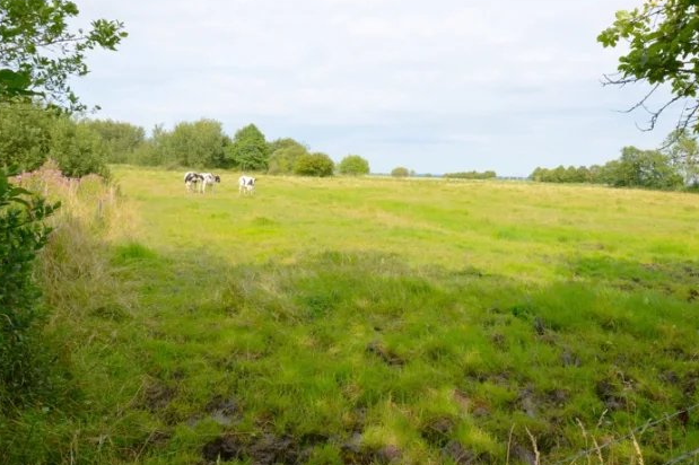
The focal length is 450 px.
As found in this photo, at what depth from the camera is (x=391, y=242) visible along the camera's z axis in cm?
1264

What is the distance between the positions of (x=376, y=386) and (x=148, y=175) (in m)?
38.4

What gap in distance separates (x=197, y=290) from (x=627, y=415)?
6.15m

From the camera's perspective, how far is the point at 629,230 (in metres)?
16.4

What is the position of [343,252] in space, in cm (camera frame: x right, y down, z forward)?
(-8, 43, 1058)

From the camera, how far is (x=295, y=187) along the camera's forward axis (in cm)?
3449

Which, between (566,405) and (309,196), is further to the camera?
(309,196)

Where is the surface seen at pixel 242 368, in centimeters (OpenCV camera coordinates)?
(-110, 143, 503)

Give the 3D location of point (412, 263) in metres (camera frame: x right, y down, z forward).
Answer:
(1.44, 0.67, 9.88)

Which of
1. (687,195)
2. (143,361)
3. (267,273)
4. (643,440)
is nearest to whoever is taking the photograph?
(643,440)

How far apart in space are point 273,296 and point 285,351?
5.36 feet

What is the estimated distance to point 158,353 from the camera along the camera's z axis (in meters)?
5.32

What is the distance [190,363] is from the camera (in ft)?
16.8

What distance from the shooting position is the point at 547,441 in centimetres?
382

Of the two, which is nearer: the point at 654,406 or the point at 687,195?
the point at 654,406

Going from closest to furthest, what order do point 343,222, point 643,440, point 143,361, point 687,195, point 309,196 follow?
point 643,440
point 143,361
point 343,222
point 309,196
point 687,195

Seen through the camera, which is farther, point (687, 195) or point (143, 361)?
point (687, 195)

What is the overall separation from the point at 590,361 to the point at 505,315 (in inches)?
59.7

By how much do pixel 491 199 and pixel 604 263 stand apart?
66.8 ft

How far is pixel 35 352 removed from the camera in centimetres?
411

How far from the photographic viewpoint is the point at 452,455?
3651 millimetres

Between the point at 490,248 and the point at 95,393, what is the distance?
32.5 ft

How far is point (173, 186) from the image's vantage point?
96.9 feet
